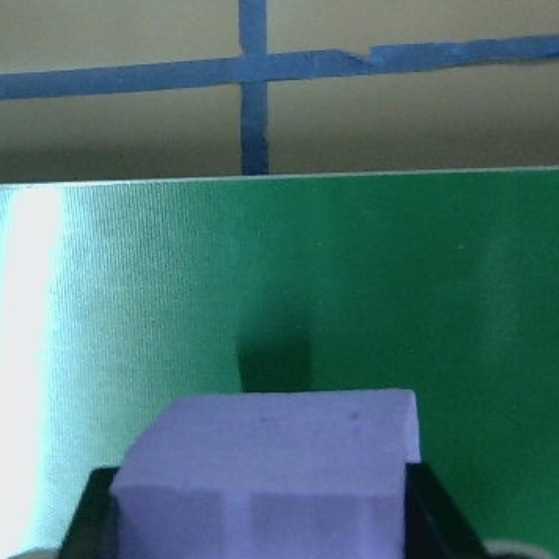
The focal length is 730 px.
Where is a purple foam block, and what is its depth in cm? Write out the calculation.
Location: (259, 503)
Edge pixels: (116, 504), (402, 504)
Apparent size = 402 - 116 = 286 px
True size ~ 5.2 cm
Distance from the camera = focal length * true size / apparent size = 730 * 5.2 / 286 = 13.3 cm
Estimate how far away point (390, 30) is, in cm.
25.5
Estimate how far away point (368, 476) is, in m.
0.132
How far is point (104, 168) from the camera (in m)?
0.283
